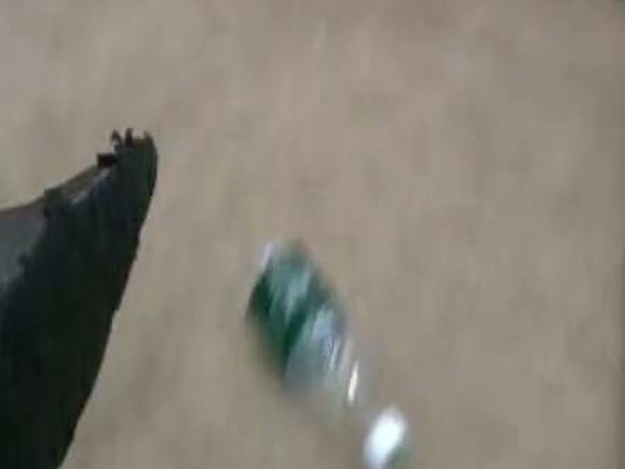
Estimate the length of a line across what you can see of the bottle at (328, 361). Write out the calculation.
Physical span ≈ 5.8 cm
Opposite edges: (286, 386), (354, 347)
Span in the image = sqrt((354 - 286)^2 + (386 - 347)^2) = 78 px
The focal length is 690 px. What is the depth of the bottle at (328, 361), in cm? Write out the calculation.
Depth = focal length * physical span / span in the image = 690 * 5.8 / 78 = 51.3 cm
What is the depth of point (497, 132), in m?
0.864
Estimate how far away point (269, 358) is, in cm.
56.4
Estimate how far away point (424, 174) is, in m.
0.776
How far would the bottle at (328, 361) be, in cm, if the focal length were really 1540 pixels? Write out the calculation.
Depth = focal length * physical span / span in the image = 1540 * 5.8 / 78 = 114.5 cm
